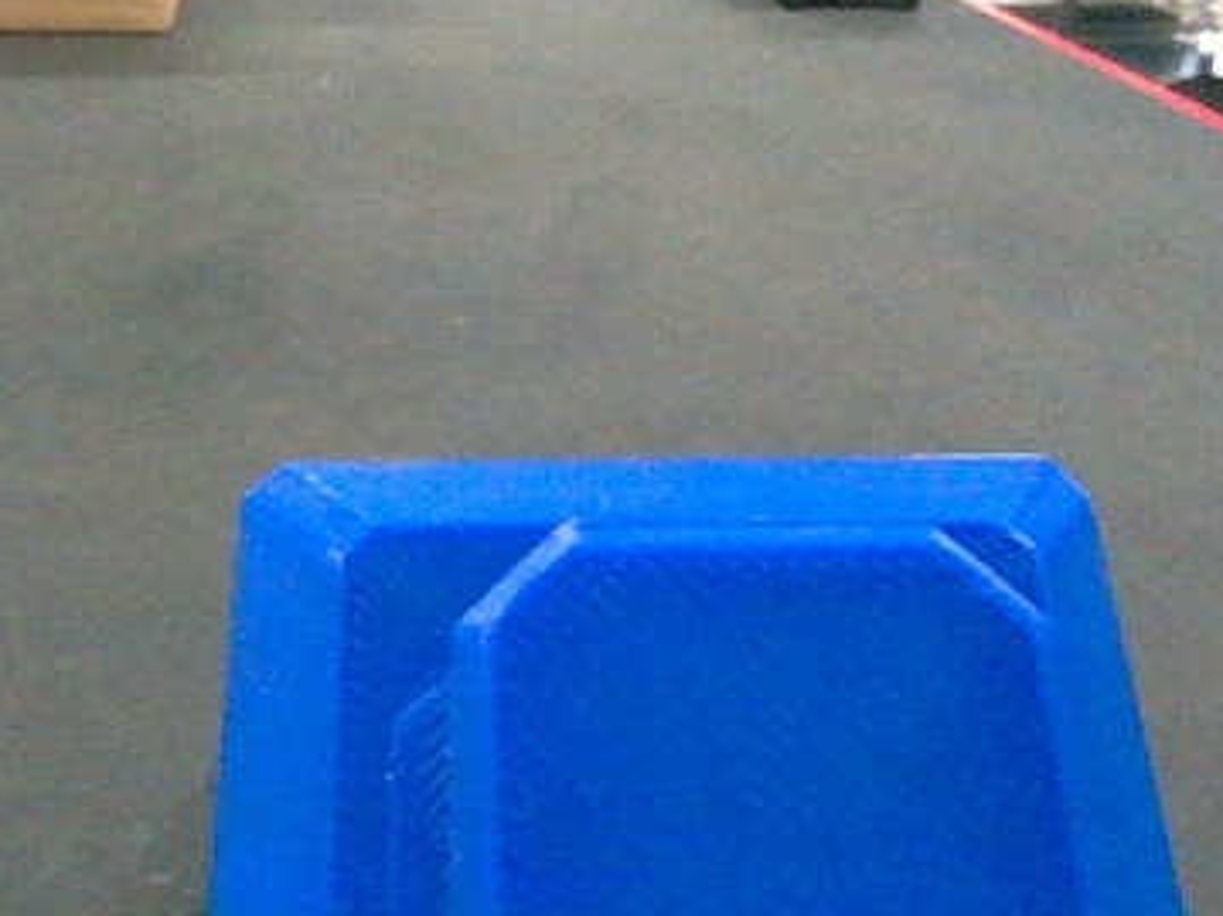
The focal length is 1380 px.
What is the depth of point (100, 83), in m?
0.967
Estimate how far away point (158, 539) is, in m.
0.494
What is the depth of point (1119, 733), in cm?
6.6
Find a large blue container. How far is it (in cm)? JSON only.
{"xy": [689, 876], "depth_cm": 6.3}
